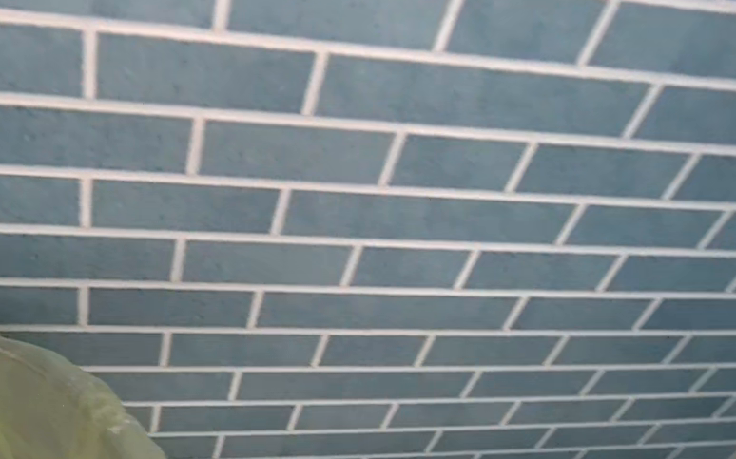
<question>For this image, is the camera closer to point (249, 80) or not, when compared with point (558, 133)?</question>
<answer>Yes</answer>
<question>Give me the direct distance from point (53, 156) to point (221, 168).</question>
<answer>101 mm</answer>
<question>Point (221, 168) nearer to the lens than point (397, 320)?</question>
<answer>Yes</answer>
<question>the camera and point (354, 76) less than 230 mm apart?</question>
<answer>No</answer>
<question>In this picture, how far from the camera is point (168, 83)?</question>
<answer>352 mm</answer>
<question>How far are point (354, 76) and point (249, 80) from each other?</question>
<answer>61 mm</answer>
